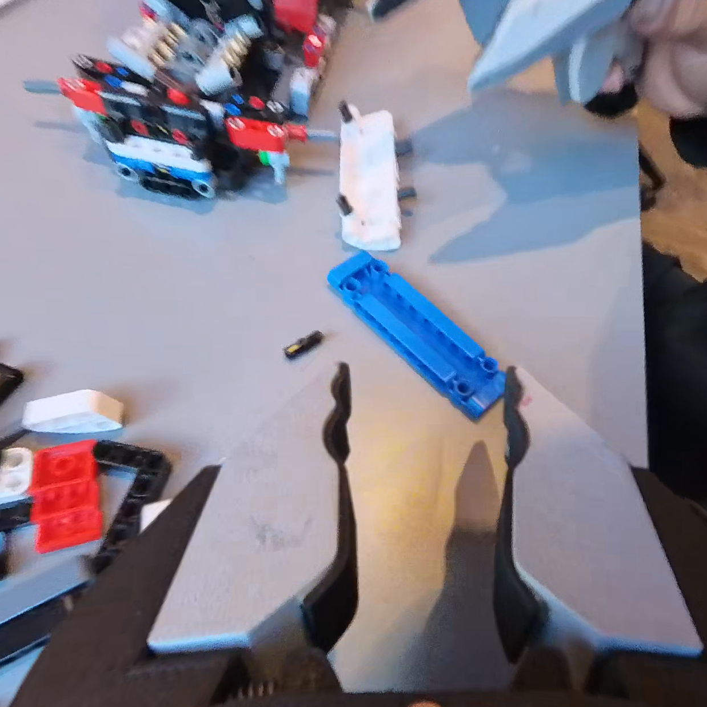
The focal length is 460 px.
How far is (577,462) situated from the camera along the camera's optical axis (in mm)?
85

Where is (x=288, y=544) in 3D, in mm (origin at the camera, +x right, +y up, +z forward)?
(-10, -32, 75)

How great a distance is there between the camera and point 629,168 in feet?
0.880

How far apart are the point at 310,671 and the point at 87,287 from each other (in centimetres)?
18.8

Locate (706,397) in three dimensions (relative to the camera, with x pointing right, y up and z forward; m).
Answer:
(0.156, -0.020, 0.177)

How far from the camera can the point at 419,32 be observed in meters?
0.326

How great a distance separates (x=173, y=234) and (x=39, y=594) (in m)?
0.145

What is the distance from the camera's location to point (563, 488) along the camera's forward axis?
79 millimetres

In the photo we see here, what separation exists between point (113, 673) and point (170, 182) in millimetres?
206

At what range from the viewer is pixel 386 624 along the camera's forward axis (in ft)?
0.450

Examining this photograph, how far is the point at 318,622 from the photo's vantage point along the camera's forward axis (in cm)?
6.7

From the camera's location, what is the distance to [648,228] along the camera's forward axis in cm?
124.9

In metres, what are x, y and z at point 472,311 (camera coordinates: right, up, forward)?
(0.057, 0.017, 0.206)

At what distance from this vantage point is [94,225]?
0.222 meters

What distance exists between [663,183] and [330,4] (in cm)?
140.8

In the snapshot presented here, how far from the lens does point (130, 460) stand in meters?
0.162
